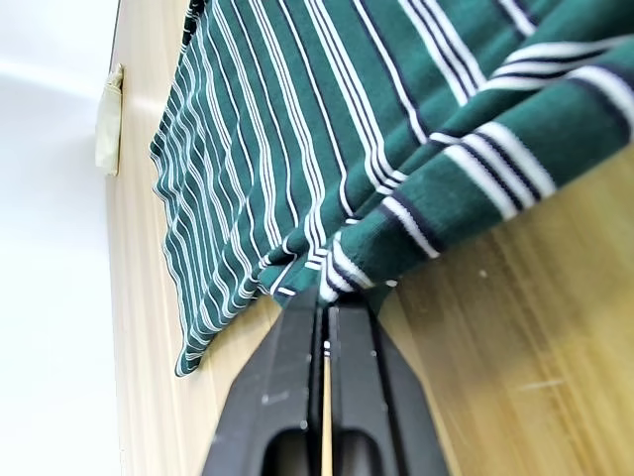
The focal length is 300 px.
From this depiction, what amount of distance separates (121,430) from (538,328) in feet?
2.46

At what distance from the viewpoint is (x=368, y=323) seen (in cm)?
7.2

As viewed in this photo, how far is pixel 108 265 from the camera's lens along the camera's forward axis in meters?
0.73

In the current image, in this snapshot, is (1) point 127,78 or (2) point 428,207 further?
(1) point 127,78

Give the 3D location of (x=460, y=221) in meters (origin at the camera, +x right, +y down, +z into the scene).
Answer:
(0.031, -0.008, 0.068)

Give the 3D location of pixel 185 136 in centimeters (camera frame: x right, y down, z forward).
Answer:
(-13.5, -12.1, 29.9)

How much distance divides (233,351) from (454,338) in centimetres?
17.3

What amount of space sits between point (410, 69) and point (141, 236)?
1.605ft

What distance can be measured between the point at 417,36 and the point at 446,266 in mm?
77

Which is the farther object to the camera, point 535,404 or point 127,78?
point 127,78

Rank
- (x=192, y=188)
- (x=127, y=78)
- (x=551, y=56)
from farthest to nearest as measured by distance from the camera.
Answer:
(x=127, y=78)
(x=192, y=188)
(x=551, y=56)

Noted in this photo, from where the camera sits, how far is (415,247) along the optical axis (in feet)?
0.24

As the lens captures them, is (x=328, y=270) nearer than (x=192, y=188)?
Yes

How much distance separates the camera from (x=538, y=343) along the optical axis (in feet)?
0.26

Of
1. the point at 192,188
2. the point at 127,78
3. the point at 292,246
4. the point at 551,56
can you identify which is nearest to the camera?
the point at 551,56

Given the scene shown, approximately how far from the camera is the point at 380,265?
0.08m

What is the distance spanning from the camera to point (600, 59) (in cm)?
5.8

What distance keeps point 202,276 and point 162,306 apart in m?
0.14

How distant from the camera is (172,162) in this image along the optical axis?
1.114ft

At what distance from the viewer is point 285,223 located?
0.15 meters

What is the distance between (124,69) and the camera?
0.61m

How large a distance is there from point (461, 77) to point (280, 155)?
93 millimetres

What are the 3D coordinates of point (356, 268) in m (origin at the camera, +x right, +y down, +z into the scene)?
(0.009, 0.003, 0.077)
